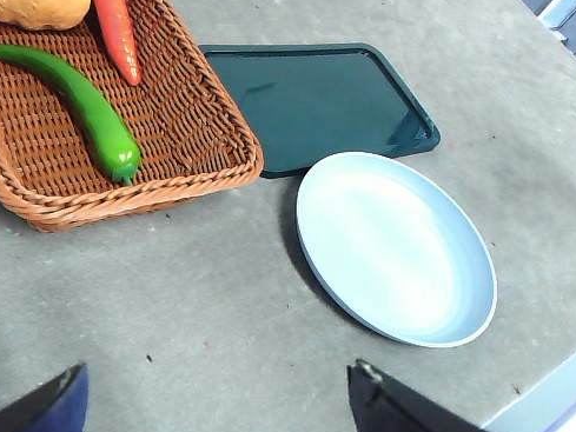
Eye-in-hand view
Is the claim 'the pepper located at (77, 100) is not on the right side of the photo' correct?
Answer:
Yes
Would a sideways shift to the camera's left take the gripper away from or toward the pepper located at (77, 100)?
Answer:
Toward
